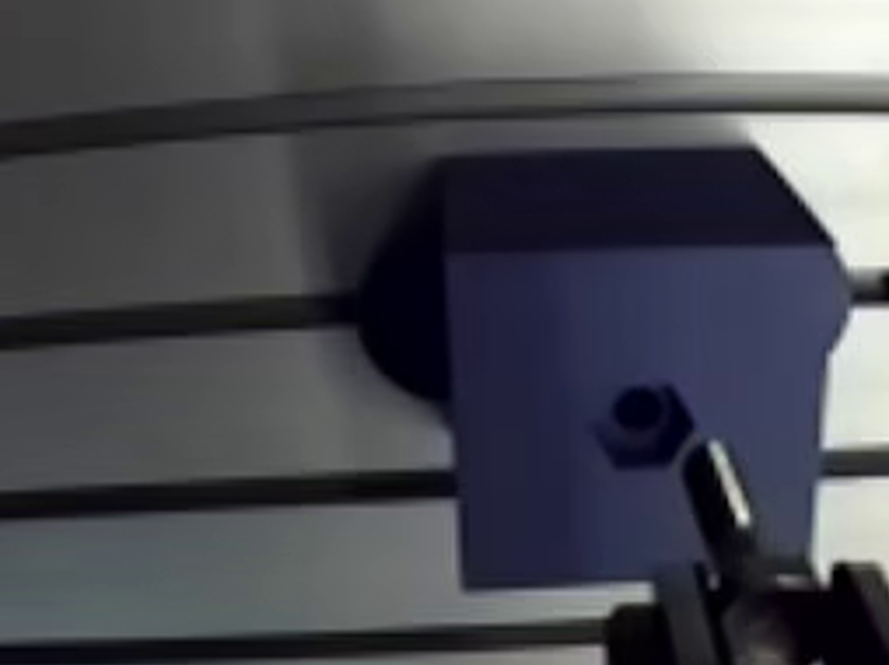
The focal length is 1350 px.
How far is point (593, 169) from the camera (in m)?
0.293
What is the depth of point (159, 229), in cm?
31.0
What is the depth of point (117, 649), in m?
0.374
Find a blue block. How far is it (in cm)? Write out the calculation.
Location: (642, 267)
Edge pixels: (448, 375), (828, 352)
Span in the image = sqrt((828 - 448)**2 + (375 - 352)**2) = 381 px
True span ~ 7.4 cm
Distance from the camera = focal length * true span / span in the image = 1350 * 7.4 / 381 = 26.2 cm
